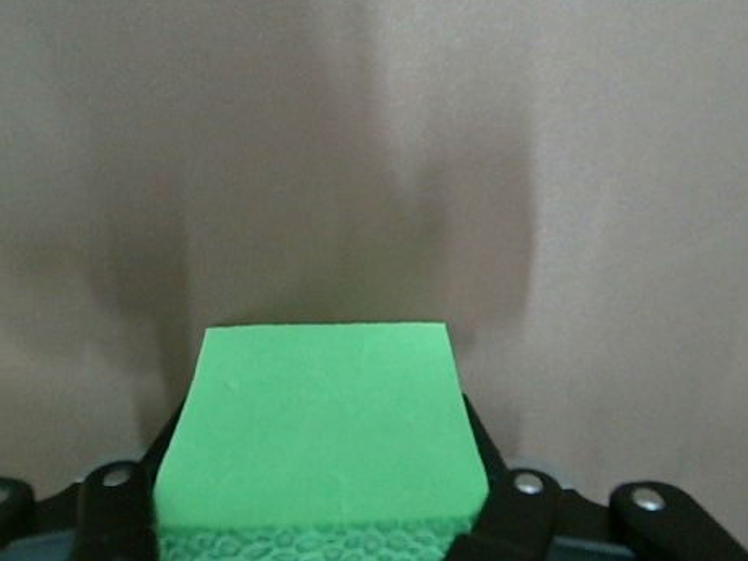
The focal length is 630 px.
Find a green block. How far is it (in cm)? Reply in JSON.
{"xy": [311, 425], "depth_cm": 12.3}
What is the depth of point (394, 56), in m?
0.138
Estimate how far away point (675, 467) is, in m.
0.177
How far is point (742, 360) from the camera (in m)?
0.167
